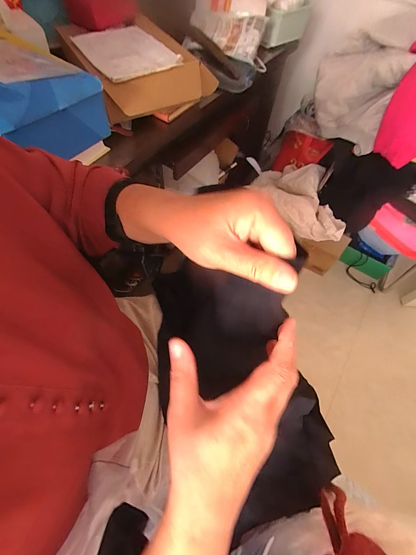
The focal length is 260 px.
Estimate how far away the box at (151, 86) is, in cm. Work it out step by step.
Endpoints: (57, 27), (216, 87)
Physical size ≈ 46.0 cm
Size in pixels = sqrt((216 - 57)^2 + (87 - 27)^2) = 170 px
Distance = focal length * physical size / size in pixels = 260 * 46.0 / 170 = 70.4 cm
